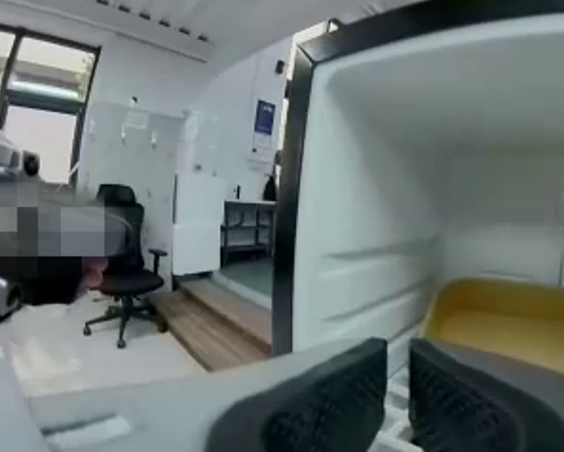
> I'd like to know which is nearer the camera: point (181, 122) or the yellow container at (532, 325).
The yellow container at (532, 325) is closer to the camera.
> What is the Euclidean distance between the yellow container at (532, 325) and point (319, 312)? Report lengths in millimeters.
approx 202 millimeters
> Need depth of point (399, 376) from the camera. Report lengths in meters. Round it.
Roughly 0.24 meters from the viewpoint.
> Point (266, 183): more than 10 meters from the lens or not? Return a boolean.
False
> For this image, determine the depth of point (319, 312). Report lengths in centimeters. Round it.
17 centimeters from the camera.
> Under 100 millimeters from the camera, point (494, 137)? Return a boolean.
False
